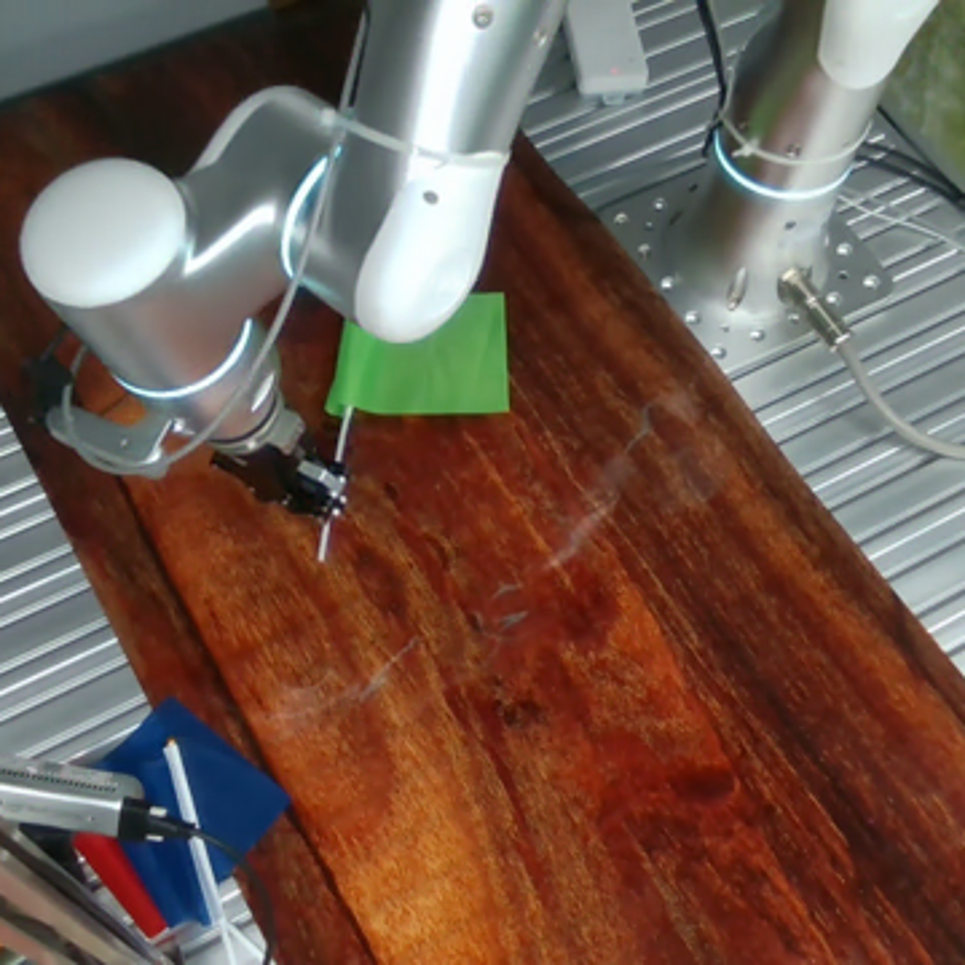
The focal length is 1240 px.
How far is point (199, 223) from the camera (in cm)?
68.6
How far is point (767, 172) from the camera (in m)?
1.060
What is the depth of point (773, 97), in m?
0.998
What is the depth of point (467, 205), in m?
0.685
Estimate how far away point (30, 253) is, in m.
0.650
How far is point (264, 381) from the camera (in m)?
0.832
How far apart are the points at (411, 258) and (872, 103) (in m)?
0.517
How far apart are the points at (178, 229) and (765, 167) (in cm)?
57.6
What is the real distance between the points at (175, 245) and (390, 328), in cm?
12.7
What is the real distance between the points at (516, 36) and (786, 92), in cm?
42.6
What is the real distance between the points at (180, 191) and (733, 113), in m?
0.557
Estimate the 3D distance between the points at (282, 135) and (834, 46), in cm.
45.2
